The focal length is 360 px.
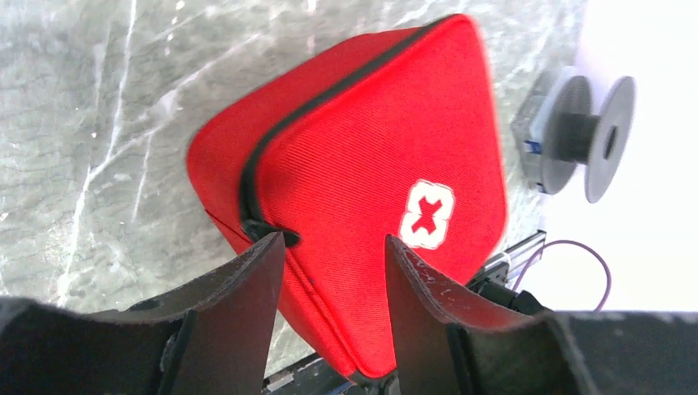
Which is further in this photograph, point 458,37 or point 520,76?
point 520,76

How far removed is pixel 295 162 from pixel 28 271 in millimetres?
169

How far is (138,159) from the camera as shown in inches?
8.93

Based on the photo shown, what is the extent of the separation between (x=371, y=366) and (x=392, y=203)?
139 mm

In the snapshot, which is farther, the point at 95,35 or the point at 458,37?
the point at 458,37

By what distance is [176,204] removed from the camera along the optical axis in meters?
0.25

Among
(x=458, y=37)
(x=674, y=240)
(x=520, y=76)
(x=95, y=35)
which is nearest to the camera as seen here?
(x=95, y=35)

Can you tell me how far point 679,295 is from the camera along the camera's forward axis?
2.077ft

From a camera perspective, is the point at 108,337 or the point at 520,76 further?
the point at 520,76

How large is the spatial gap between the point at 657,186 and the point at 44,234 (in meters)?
0.85

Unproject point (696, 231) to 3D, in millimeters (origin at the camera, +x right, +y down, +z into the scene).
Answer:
(597, 55, 602)

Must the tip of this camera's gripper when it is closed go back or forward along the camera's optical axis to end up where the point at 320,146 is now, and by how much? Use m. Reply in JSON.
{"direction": "forward", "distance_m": 0.051}

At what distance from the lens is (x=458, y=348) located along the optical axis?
51mm

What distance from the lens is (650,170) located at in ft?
2.08

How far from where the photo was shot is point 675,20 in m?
0.58

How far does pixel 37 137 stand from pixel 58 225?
2.06 inches

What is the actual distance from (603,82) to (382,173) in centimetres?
66.0

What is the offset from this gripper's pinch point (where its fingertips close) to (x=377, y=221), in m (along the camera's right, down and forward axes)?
(0.027, -0.002, 0.101)

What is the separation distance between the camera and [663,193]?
627 millimetres

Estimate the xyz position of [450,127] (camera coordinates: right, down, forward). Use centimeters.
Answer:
(7.8, -5.6, 27.1)

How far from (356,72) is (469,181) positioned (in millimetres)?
149

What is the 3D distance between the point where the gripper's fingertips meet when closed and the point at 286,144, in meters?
0.07

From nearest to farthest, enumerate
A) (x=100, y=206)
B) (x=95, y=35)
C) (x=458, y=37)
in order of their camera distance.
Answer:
(x=95, y=35), (x=100, y=206), (x=458, y=37)

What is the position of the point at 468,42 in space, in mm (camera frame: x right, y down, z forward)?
(88, -115, 258)

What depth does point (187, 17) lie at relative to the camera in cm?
22.4

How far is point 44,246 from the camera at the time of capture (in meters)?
0.21

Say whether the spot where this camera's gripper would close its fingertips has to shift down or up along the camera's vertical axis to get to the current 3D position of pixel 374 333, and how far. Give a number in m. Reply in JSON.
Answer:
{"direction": "down", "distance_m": 0.088}
